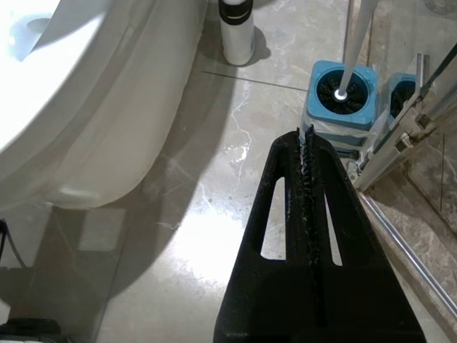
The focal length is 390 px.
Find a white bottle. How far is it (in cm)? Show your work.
Position in the image: (236, 7)
Opposite edges: (218, 6), (253, 5)
Span in the image = sqrt((253 - 218)^2 + (6 - 5)^2) = 35 px
Physical span ≈ 5.5 cm
Depth = focal length * physical span / span in the image = 390 * 5.5 / 35 = 61.3 cm
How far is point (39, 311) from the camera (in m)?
0.611
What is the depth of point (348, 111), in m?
0.595
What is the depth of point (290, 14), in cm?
83.0
